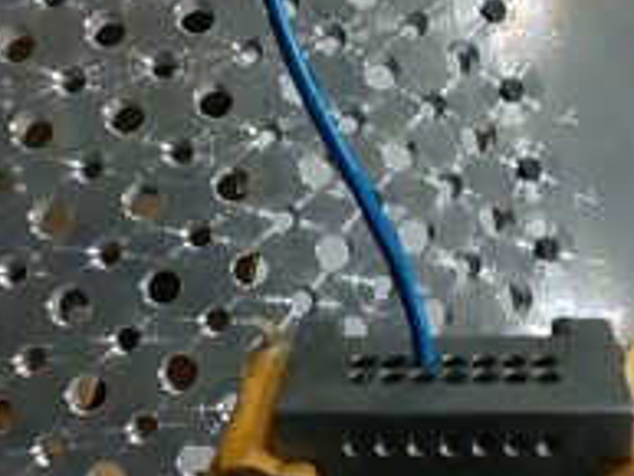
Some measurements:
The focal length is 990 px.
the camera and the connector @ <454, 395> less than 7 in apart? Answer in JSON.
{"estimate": true}
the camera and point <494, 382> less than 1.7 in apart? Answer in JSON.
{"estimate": false}
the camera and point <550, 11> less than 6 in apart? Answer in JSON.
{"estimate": false}
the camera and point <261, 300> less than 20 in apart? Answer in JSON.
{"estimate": true}
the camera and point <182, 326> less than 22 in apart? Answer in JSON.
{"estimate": true}
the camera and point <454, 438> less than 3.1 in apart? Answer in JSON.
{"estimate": false}
